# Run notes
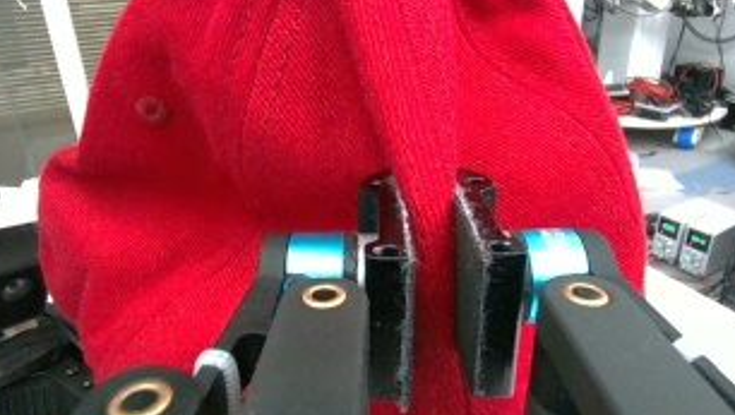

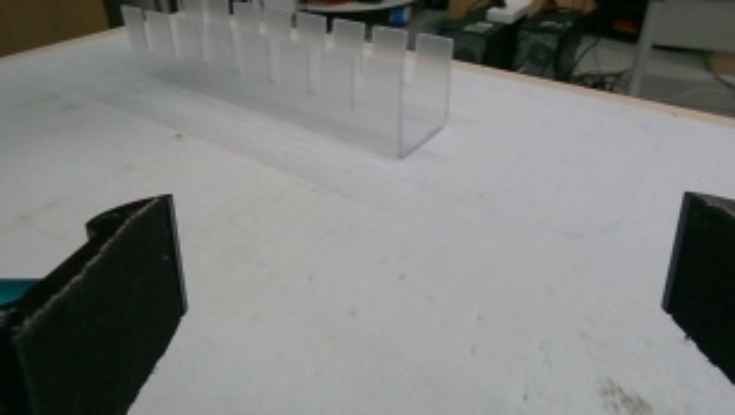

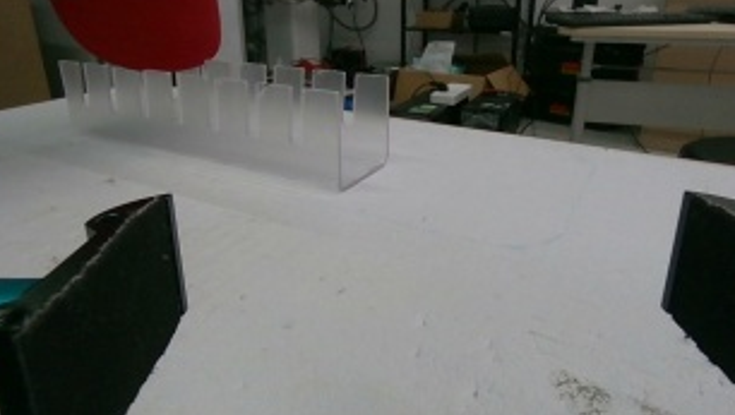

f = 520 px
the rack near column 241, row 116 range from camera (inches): 14
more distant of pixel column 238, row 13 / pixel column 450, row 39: pixel column 450, row 39
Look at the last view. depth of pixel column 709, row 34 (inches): 49
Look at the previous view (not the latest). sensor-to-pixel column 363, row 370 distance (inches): 8
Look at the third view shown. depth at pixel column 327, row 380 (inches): 7
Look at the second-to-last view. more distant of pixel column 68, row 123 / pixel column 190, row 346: pixel column 68, row 123
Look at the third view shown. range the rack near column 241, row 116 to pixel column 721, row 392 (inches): 12
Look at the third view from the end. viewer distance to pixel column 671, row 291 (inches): 19
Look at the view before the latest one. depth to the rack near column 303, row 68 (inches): 14
